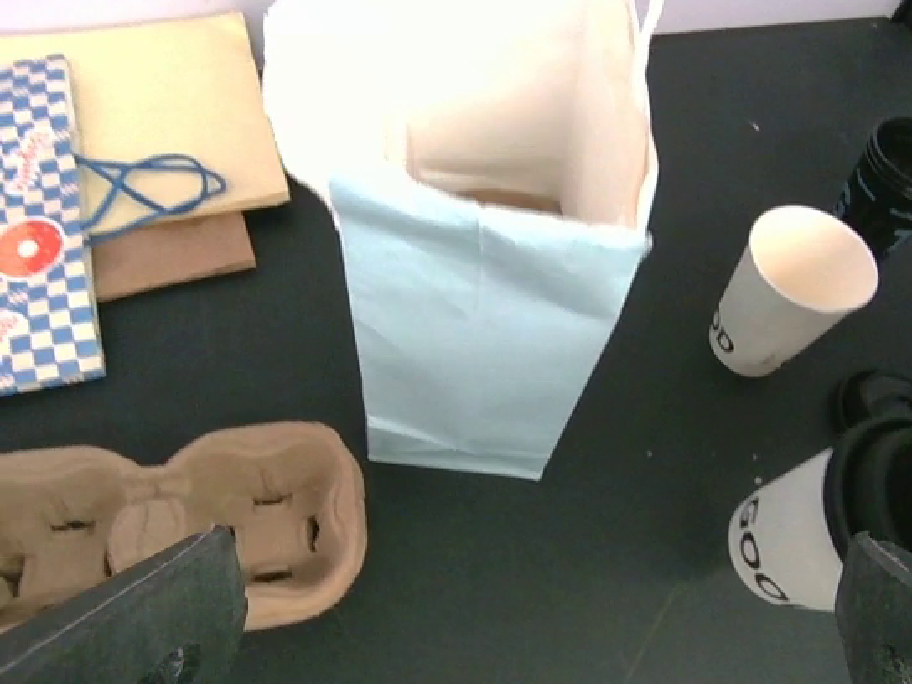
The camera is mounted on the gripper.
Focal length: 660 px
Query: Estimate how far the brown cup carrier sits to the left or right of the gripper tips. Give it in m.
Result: Left 0.258 m.
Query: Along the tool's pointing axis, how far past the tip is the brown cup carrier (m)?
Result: 0.213 m.
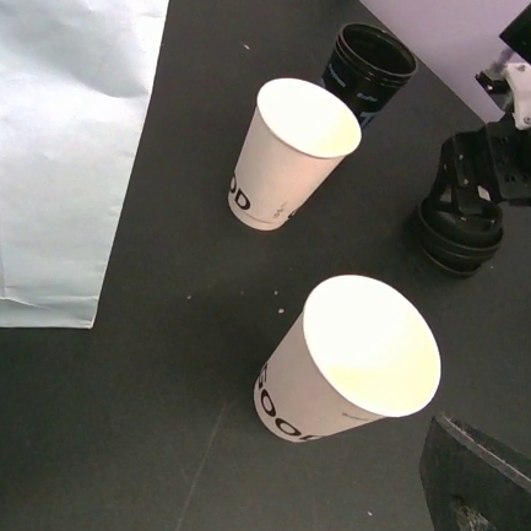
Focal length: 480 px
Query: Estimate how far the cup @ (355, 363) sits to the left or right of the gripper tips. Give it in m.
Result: Right 0.098 m.
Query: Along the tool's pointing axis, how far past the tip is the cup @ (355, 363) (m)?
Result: 0.194 m.
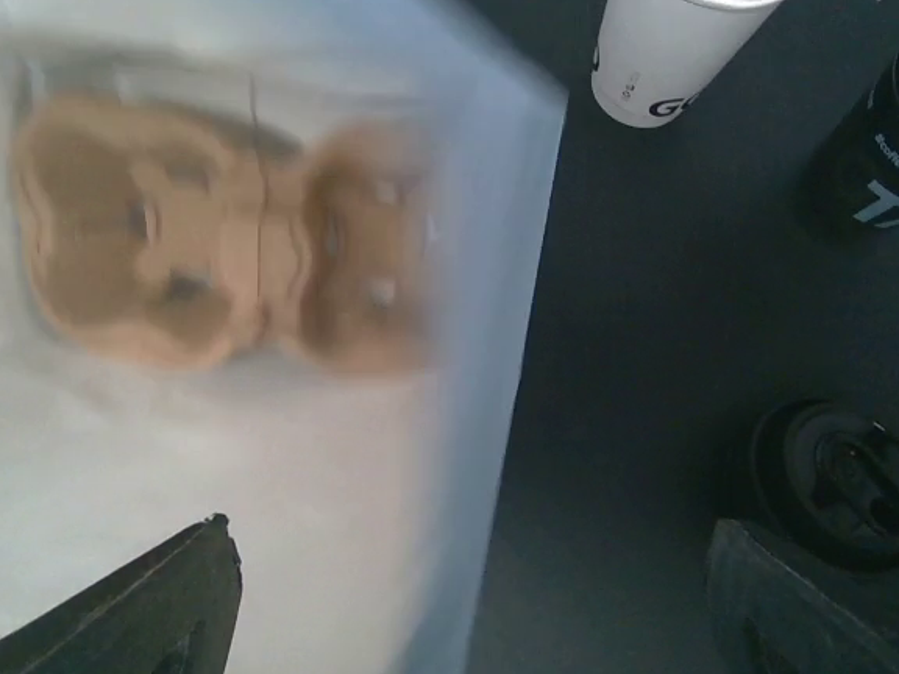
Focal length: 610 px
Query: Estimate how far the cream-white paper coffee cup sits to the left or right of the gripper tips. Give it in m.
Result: Right 0.095 m.
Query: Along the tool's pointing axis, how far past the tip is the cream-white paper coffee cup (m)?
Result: 0.245 m.
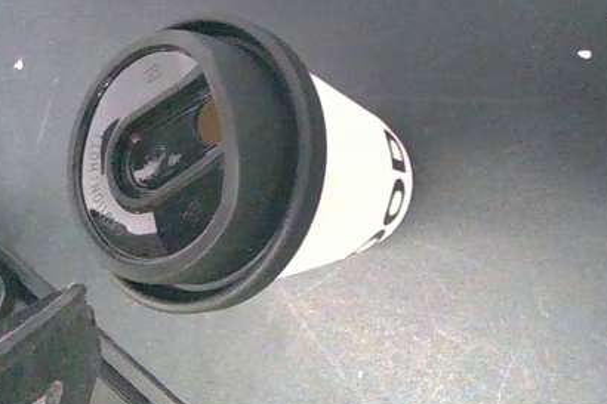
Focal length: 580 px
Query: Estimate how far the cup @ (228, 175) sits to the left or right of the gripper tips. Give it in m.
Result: Left 0.031 m.
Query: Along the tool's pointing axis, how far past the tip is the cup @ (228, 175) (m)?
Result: 0.051 m.
